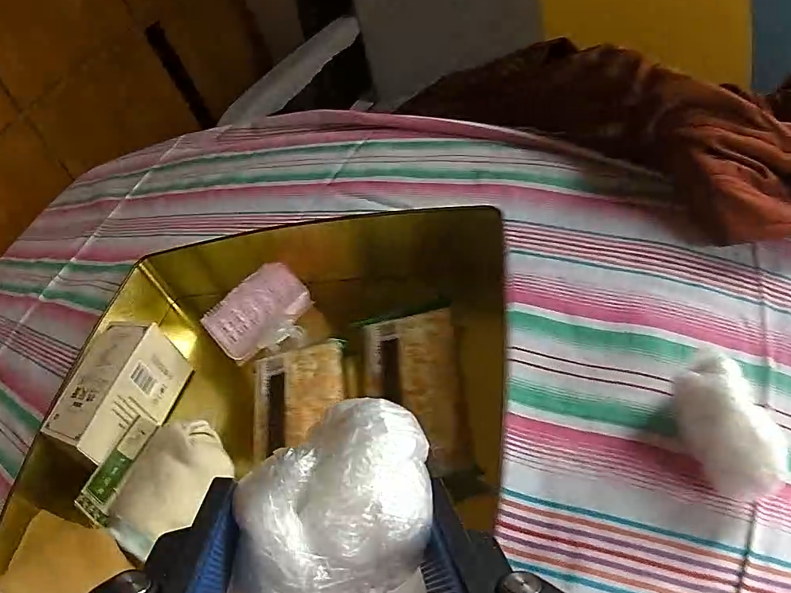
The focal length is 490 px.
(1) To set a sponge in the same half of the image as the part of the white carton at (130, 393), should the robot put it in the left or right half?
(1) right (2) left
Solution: (2) left
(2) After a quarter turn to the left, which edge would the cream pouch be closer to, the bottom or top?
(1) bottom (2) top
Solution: (1) bottom
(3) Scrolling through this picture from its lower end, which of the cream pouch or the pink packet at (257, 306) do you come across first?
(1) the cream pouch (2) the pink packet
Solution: (1) the cream pouch
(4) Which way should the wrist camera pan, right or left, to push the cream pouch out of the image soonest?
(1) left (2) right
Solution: (2) right
